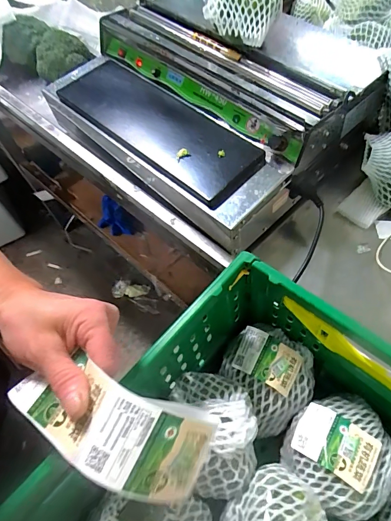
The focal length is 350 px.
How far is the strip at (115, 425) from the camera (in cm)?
25.3
